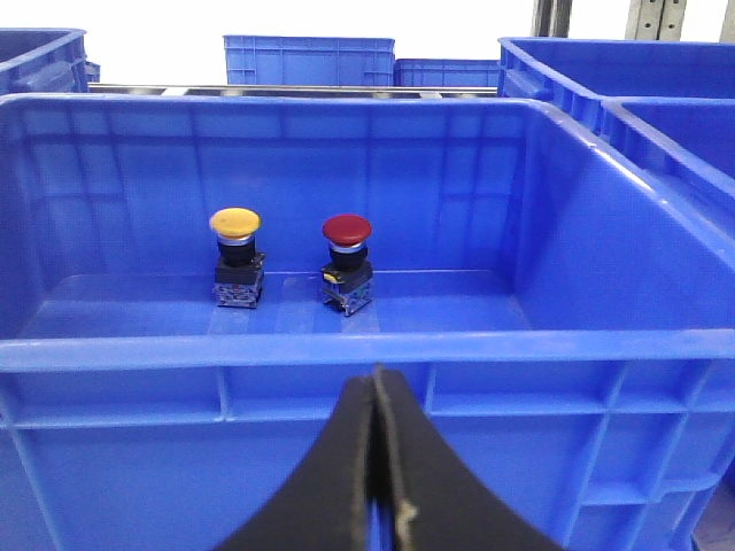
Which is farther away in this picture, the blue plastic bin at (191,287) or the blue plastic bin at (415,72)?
The blue plastic bin at (415,72).
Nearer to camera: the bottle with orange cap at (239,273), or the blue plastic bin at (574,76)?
The bottle with orange cap.
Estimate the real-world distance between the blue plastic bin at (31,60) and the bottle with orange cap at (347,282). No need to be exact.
About 37 cm.
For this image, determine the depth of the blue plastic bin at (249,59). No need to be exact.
About 110 cm.
